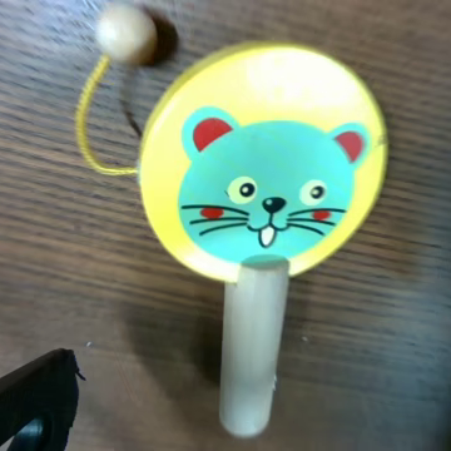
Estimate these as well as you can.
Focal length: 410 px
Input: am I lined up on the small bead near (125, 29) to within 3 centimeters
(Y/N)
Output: N
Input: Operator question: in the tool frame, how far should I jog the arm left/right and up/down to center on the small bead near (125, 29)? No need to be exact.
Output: 1 inch to the left and 3 inches up
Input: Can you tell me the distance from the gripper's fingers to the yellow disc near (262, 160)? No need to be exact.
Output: 2 inches
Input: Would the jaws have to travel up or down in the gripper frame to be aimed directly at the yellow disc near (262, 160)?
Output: up
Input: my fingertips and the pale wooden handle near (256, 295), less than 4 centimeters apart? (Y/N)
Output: Y
